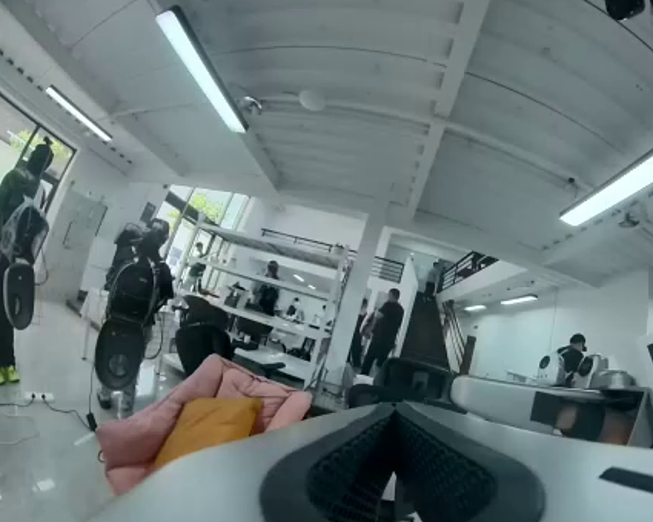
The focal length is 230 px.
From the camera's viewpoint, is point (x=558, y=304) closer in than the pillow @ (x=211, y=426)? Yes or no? no
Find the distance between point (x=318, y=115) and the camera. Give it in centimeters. 210.0
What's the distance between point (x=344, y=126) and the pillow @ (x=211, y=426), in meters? 2.414
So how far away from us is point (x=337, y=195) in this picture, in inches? 128.2
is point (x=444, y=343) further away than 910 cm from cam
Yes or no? no
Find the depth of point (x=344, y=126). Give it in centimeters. 210.7
